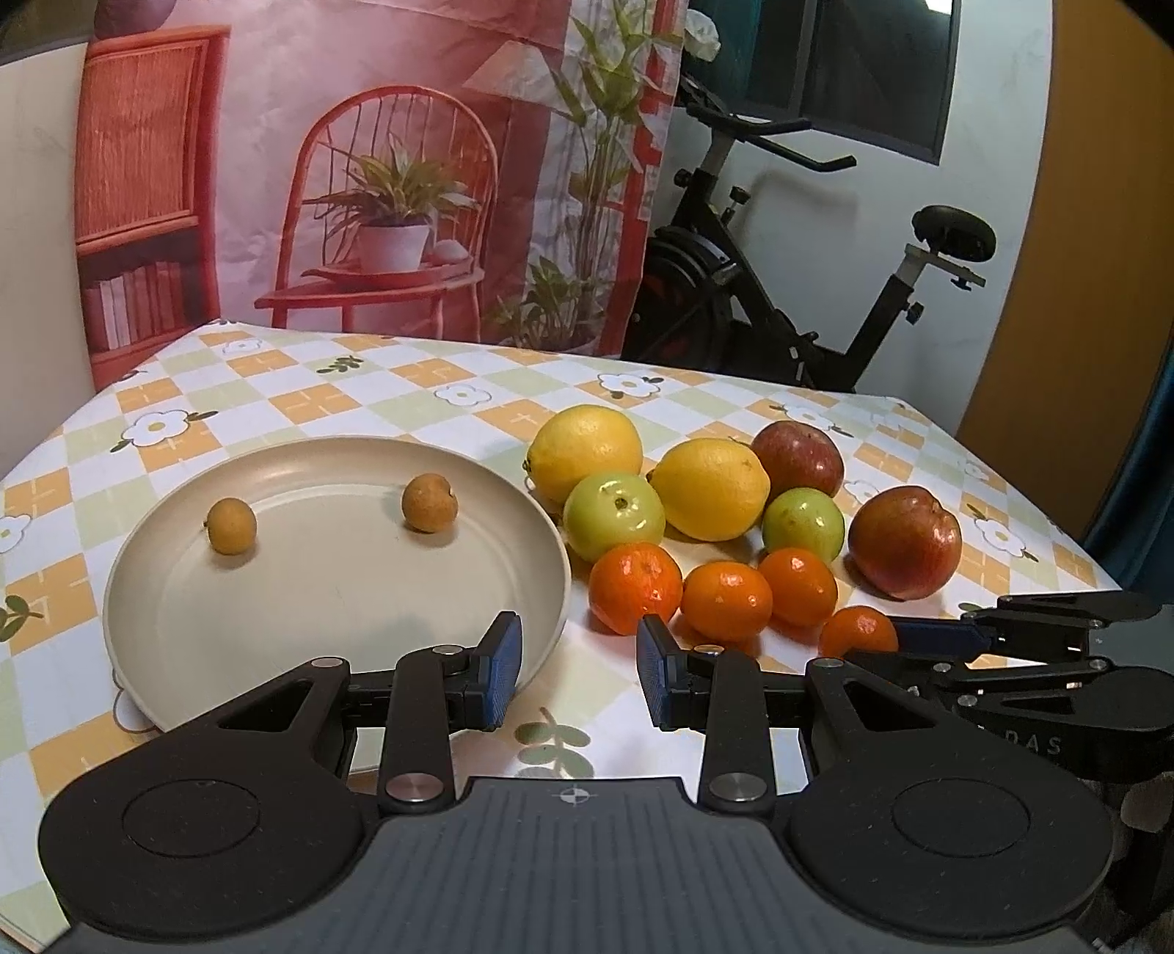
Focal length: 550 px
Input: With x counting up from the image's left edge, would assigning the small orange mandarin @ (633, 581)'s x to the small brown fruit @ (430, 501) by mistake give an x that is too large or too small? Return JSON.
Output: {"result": "too large"}
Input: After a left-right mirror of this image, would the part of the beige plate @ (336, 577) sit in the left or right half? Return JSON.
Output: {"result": "right"}
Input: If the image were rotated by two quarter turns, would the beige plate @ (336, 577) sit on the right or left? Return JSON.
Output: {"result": "right"}
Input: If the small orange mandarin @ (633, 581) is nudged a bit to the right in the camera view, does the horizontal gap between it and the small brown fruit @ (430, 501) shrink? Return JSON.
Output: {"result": "no"}
